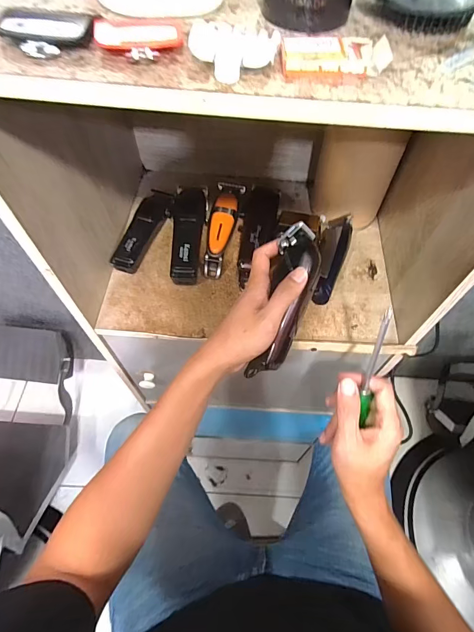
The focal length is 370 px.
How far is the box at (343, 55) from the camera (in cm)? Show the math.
Edges: (280, 56), (392, 55)
True size ≈ 6.6 cm
Apparent size = sqrt((392 - 280)^2 + (56 - 55)^2) = 112 px
Distance from the camera = focal length * true size / apparent size = 370 * 6.6 / 112 = 21.8 cm
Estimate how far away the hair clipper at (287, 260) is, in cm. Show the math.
Edges: (302, 221), (262, 371)
True size ≈ 17.2 cm
Apparent size = sqrt((302 - 262)^2 + (371 - 221)^2) = 155 px
Distance from the camera = focal length * true size / apparent size = 370 * 17.2 / 155 = 41.1 cm
